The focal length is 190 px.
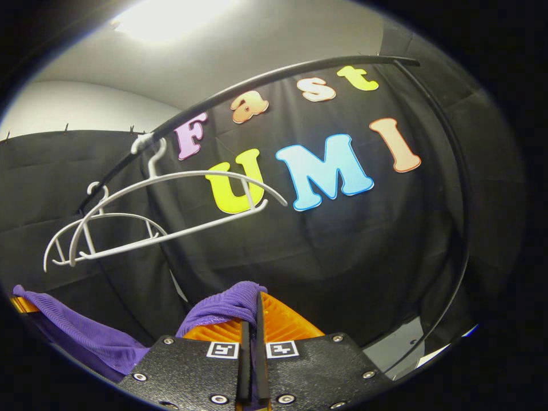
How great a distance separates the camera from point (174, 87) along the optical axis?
1745mm

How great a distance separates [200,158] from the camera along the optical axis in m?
0.944

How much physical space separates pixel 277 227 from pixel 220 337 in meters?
0.649

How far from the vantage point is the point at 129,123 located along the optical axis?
5.235 feet

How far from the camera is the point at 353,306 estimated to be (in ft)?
2.081

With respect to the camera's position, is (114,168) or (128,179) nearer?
(114,168)

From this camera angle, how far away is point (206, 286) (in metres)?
0.787

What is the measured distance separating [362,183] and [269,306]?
66.8 centimetres

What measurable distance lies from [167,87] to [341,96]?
2.352 meters

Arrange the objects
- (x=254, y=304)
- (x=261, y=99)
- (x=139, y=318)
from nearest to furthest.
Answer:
(x=254, y=304) < (x=139, y=318) < (x=261, y=99)

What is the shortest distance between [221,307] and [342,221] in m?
0.629

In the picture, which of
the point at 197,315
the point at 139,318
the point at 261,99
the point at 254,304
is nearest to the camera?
the point at 197,315

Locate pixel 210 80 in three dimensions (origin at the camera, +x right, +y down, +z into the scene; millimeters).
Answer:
(-786, -1964, 1832)

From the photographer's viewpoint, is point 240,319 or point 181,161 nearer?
point 240,319

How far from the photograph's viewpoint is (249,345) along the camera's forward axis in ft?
0.219

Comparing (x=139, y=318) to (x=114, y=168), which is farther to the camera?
(x=139, y=318)

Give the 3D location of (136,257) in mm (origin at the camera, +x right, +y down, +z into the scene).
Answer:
(-711, 312, 724)

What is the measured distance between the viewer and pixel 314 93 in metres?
0.768

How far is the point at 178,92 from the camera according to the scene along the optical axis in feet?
6.158

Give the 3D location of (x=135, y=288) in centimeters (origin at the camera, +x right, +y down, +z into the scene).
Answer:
(-68.1, 47.5, 62.6)

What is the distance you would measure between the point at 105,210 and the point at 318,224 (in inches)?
42.24

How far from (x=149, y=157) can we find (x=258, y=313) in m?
1.318

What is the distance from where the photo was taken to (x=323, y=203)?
0.685m
